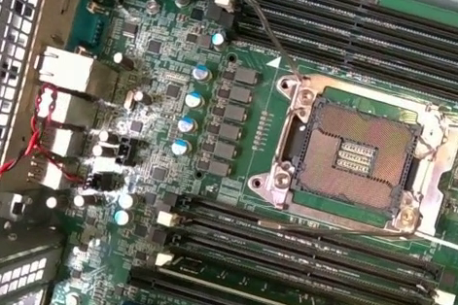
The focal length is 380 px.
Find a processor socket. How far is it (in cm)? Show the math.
Pixel: (354, 154)
Edge pixels: (303, 143), (408, 171)
Apparent size = √((408 - 303)² + (171 - 143)²) = 109 px
True size ≈ 5.8 cm
Depth = focal length · true size / apparent size = 380 · 5.8 / 109 = 20.2 cm
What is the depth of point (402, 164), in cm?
20.7
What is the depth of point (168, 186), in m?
0.214
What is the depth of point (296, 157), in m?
0.209
